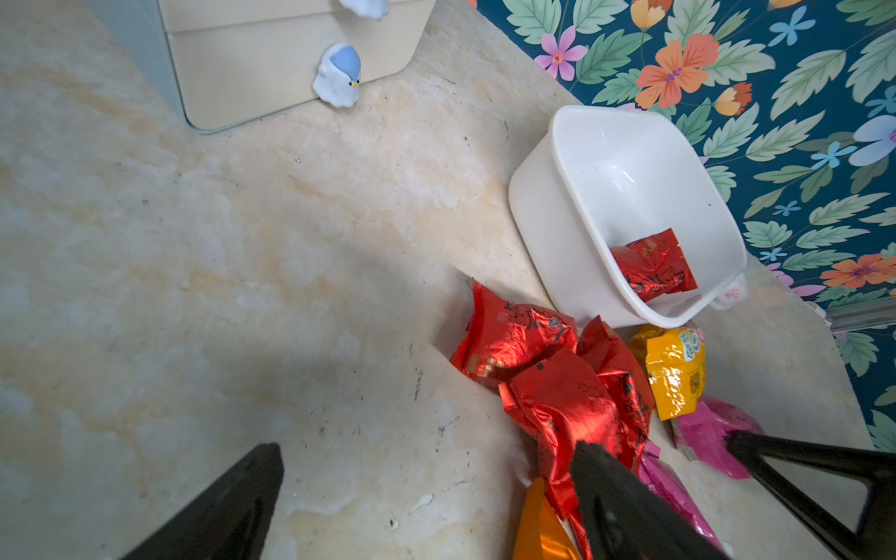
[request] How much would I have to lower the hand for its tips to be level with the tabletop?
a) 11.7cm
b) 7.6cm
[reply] b
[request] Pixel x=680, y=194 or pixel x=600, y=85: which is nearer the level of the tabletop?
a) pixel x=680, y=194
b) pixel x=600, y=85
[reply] b
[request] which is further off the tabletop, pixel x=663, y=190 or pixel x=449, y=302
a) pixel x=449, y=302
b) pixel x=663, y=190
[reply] b
